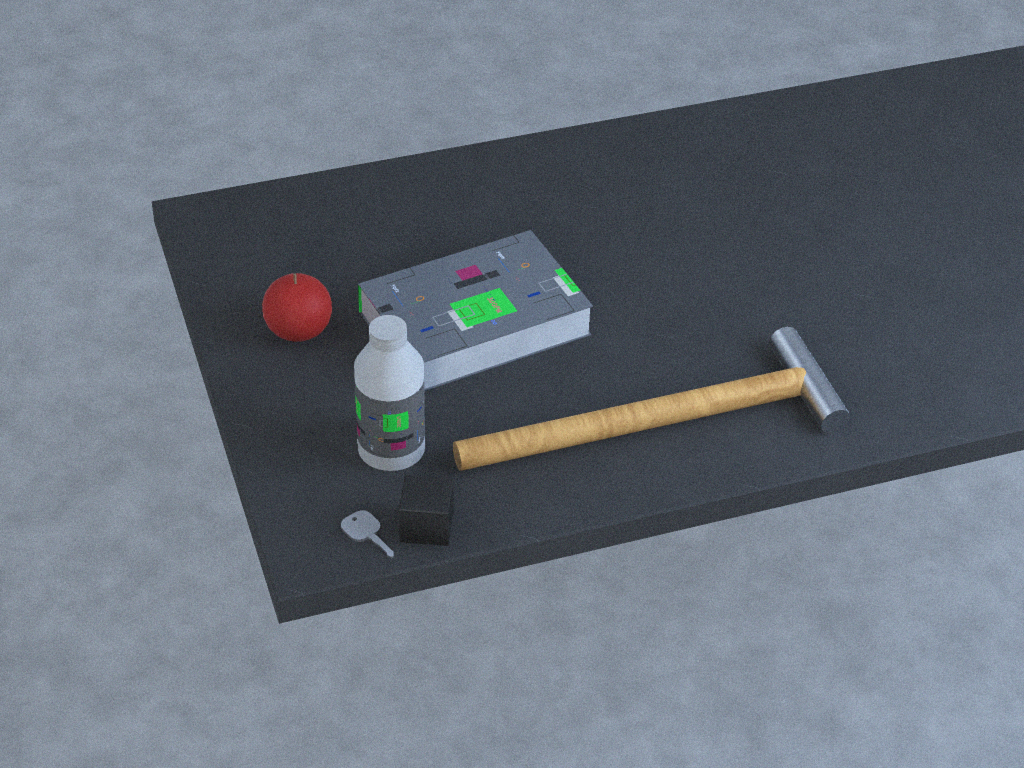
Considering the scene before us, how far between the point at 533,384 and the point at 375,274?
20.5cm

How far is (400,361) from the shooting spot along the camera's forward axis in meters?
1.589

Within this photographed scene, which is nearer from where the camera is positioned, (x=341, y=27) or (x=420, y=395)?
(x=420, y=395)

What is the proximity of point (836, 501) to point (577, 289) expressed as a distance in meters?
1.109

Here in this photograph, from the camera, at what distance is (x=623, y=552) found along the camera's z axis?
270.4 centimetres

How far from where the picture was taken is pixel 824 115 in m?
2.034

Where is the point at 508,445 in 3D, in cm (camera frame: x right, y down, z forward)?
(-0.3, 5.1, 164.9)

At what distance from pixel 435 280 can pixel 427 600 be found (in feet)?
3.073

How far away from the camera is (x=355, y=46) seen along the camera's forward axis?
140.67 inches

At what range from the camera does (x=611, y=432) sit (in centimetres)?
167.4

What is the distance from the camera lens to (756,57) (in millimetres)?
3573

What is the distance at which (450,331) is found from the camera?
5.680 feet

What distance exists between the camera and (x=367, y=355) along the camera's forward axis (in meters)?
1.594

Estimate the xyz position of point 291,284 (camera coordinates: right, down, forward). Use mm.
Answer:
(-192, -87, 1739)

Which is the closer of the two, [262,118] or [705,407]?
[705,407]

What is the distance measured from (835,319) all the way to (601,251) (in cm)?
22.8
